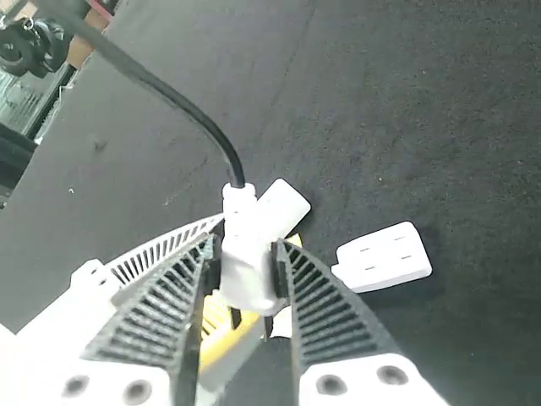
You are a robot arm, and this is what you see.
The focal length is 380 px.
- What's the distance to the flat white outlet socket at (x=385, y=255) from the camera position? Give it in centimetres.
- about 22.4 cm
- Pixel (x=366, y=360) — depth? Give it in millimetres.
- about 80 mm
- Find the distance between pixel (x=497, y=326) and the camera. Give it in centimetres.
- about 19.8 cm
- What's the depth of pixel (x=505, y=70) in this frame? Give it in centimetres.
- about 25.1 cm
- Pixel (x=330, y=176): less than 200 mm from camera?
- no
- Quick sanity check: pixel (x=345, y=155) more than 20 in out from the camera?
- no
